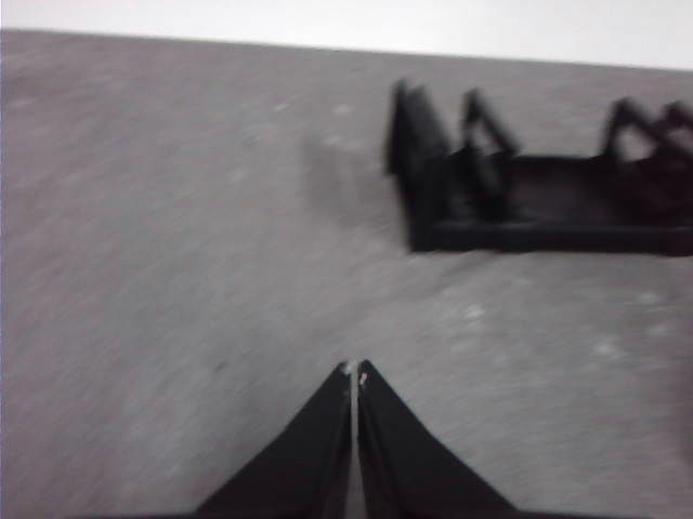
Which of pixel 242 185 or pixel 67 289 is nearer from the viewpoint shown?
pixel 67 289

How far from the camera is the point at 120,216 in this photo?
1.123ft

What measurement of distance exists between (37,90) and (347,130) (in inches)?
12.12

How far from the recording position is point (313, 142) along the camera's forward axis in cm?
45.6

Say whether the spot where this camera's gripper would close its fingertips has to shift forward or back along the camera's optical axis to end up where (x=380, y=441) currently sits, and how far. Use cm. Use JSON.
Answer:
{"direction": "back", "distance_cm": 3.8}

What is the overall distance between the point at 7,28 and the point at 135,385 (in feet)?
2.002

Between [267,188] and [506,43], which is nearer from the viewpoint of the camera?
[267,188]

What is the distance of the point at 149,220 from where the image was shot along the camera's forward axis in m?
0.343

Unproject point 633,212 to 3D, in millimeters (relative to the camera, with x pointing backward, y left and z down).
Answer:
(-398, -224, -39)

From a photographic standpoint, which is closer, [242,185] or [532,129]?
[242,185]

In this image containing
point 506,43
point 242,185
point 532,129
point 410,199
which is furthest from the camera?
point 506,43

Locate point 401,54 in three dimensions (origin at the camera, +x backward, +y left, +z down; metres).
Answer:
(-0.677, -0.063, -0.284)

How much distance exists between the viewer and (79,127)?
435 millimetres

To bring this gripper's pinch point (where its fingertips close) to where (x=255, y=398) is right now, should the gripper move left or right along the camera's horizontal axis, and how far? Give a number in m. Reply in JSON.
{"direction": "left", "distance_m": 0.050}

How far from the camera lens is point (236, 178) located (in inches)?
15.49

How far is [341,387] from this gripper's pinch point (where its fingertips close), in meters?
0.018

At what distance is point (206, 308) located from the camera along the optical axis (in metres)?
0.283

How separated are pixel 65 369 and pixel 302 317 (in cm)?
12.1

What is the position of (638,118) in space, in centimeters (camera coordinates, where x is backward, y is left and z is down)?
(-38.6, -22.1, -11.1)

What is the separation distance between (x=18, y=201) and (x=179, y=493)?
0.839 ft

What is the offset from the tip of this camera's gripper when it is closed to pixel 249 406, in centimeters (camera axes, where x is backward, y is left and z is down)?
(-11.4, 5.2, 4.1)

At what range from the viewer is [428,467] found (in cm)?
7.6

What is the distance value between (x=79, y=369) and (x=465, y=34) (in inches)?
25.11

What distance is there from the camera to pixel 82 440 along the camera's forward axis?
0.217 metres

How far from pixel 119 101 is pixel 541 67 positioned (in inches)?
21.39

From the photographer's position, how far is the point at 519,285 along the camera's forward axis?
0.324 metres

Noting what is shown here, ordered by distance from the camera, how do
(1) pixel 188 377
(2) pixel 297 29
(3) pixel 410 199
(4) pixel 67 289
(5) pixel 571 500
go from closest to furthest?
(5) pixel 571 500 < (1) pixel 188 377 < (4) pixel 67 289 < (3) pixel 410 199 < (2) pixel 297 29
